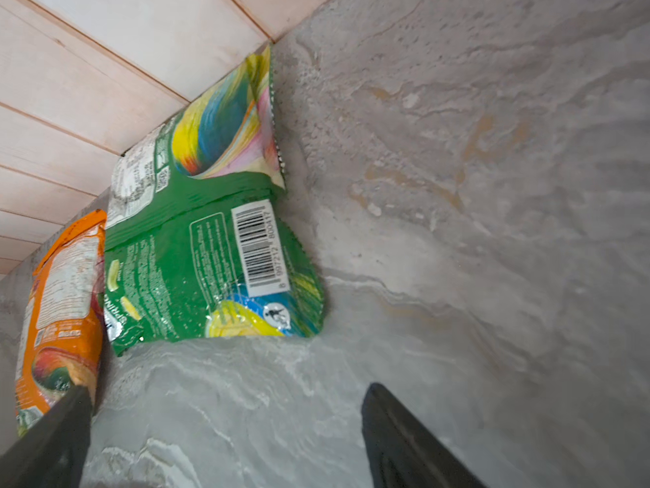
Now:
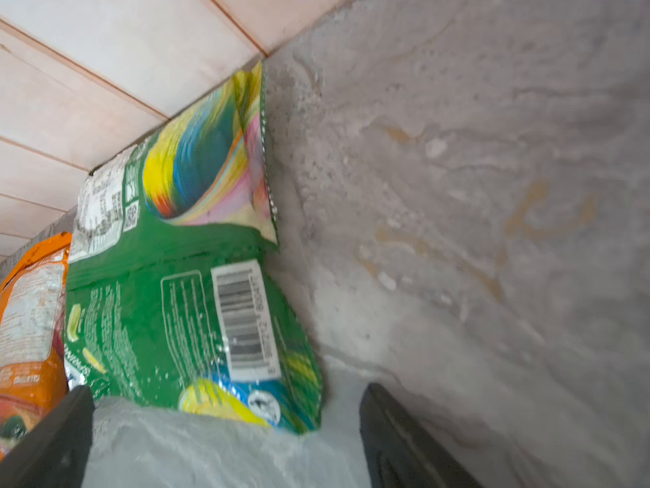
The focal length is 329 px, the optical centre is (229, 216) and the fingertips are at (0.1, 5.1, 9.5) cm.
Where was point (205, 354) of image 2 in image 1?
[228, 279]
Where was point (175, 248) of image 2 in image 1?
[201, 196]
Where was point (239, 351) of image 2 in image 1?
[256, 272]
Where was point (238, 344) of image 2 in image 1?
[255, 266]
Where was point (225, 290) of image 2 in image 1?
[243, 224]
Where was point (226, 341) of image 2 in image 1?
[245, 265]
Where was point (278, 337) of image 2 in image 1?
[287, 262]
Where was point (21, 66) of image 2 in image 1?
[72, 58]
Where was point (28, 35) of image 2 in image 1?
[79, 30]
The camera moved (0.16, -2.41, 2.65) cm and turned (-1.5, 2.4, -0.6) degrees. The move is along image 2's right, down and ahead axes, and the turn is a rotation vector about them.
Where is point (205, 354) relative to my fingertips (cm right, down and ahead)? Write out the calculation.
Match in image 1: (228, 279)
Lens distortion: small
Without the rotation = (228, 279) rotated by (1.5, -2.4, 0.6) degrees = (214, 270)
Shift in y = 270 - 354 = -84 px
Pixels from centre = 270 - 216 = 54 px
Depth = (focal length * move down - pixels from centre * move ahead) / shift = (329 * (-2.41) - 54 * 2.65) / (-84) = (-792.89 - 143.1) / (-84) = -935.99 / (-84) = 11.1 cm
Right of the camera: about -0.8 cm
Down from the camera: about 4.3 cm
Offset = (right, down, depth) - fingertips = (-0.8, 4.3, 11.1) - (0.1, 5.1, 9.5) = (-0.9, -0.8, 1.6) cm
Is that point where the fingertips would close? no
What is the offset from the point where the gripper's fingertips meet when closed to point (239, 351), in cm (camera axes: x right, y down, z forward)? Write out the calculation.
Match in image 1: (256, 272)
Lens distortion: small
Without the rotation = (256, 272) rotated by (1.5, -2.4, 0.6) degrees = (242, 263)
Shift in y = 263 - 351 = -88 px
Pixels from centre = 263 - 216 = 47 px
Depth = (focal length * move down - pixels from centre * move ahead) / shift = (329 * (-2.41) - 47 * 2.65) / (-88) = (-792.89 - 124.55) / (-88) = -917.44 / (-88) = 10.4 cm
Right of the camera: about 0.3 cm
Down from the camera: about 4.0 cm
Offset = (right, down, depth) - fingertips = (0.3, 4.0, 10.4) - (0.1, 5.1, 9.5) = (0.2, -1.1, 0.9) cm
Is that point where the fingertips would close? maybe
